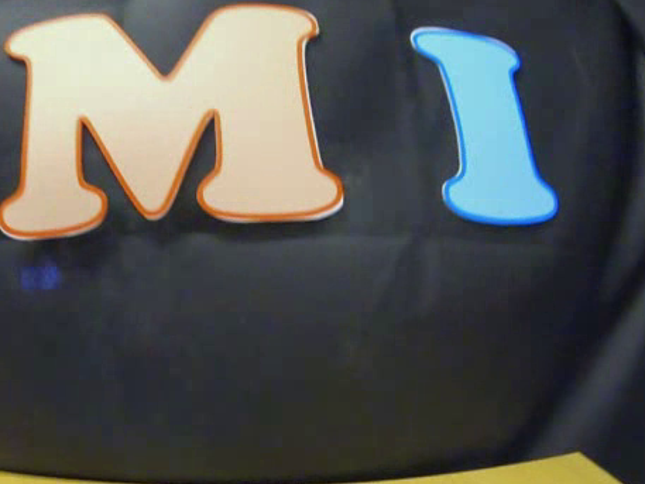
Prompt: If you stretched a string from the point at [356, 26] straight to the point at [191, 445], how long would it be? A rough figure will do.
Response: Looks like 59 centimeters.

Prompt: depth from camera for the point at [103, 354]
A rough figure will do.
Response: Roughly 39 centimeters.

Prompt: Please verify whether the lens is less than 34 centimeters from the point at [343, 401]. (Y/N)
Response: N

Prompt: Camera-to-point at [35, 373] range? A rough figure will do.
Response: 38 centimeters, roughly.

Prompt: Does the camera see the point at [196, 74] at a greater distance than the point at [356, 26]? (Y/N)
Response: N

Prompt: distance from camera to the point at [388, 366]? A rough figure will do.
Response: 46 centimeters or so.

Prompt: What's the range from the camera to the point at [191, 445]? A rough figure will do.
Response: 42 centimeters, roughly.

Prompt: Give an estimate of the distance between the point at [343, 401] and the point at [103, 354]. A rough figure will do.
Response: roughly 26 centimeters

